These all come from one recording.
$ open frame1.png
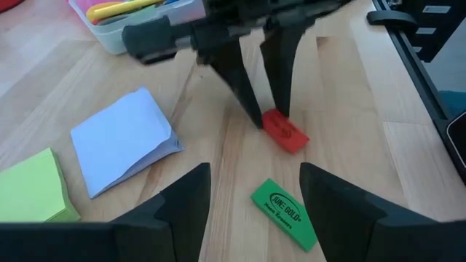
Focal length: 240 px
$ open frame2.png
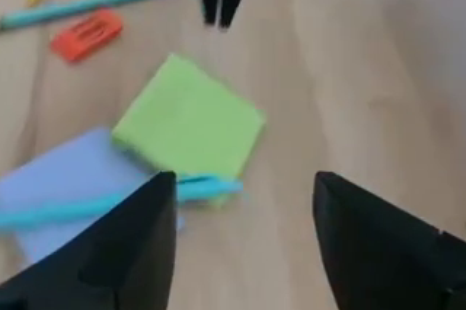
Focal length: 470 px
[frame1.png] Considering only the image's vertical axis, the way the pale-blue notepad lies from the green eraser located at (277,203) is up.
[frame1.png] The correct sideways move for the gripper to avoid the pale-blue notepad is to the right.
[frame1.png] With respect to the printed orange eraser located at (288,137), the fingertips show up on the left side of the frame.
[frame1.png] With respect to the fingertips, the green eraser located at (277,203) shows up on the right side of the frame.
